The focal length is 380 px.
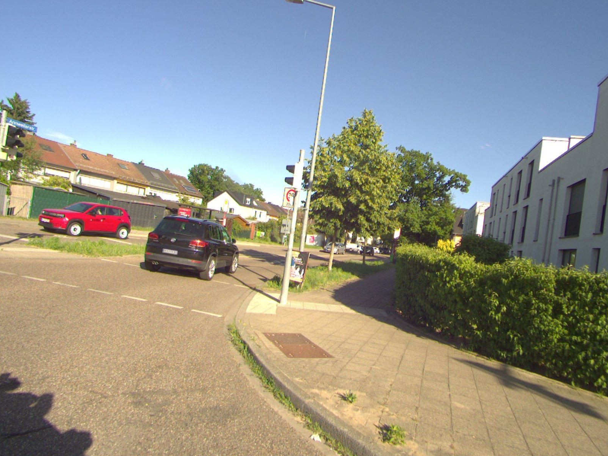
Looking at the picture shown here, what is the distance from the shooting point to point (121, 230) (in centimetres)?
1952

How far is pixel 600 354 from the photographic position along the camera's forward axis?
4377mm

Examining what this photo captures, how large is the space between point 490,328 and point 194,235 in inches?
285

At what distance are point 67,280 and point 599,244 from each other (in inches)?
641

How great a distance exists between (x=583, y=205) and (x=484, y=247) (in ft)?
18.7

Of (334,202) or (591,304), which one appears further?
(334,202)

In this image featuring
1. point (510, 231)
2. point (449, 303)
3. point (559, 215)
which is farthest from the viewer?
point (510, 231)

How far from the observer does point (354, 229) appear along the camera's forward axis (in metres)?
16.7

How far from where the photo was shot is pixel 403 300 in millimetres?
8117

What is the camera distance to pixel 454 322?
20.4 ft

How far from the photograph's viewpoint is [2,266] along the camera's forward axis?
27.3ft

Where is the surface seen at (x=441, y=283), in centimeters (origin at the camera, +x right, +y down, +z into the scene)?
(244, 94, 650)

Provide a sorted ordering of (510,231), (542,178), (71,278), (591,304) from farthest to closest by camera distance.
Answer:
(510,231) → (542,178) → (71,278) → (591,304)

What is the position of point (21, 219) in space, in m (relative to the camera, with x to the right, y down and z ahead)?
(-14.59, -0.42, 20.28)

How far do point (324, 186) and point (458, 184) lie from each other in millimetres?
37585

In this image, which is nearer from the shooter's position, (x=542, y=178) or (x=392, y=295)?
(x=392, y=295)

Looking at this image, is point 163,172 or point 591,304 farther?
point 163,172

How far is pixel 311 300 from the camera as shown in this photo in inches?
373

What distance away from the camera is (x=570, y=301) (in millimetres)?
4842

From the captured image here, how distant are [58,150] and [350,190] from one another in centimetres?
4335

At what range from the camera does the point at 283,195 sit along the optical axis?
11.3 meters

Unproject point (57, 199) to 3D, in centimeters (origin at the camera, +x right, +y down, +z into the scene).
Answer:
(-1411, -154, 2237)

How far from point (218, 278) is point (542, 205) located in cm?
1897
